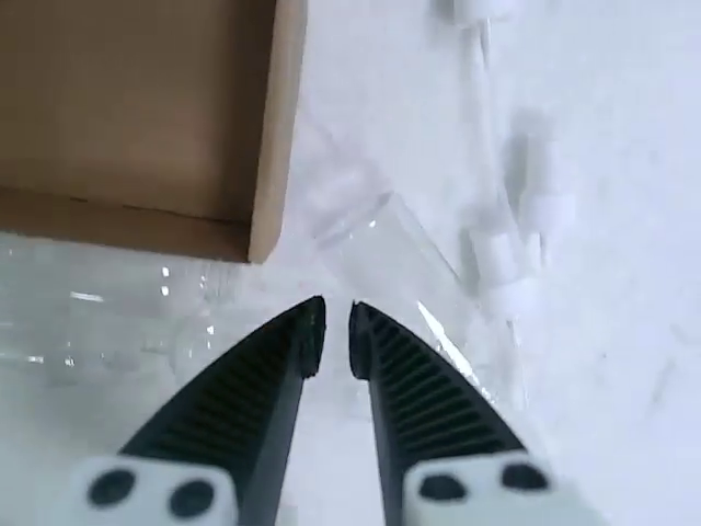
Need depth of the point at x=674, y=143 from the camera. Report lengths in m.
0.220
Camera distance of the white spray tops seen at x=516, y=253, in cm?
22.9
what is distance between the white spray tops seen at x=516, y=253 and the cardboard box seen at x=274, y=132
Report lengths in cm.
12.5
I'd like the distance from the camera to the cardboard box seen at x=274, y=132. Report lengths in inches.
6.7
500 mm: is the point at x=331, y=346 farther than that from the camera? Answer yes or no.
no
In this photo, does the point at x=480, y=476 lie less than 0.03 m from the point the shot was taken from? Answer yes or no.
no
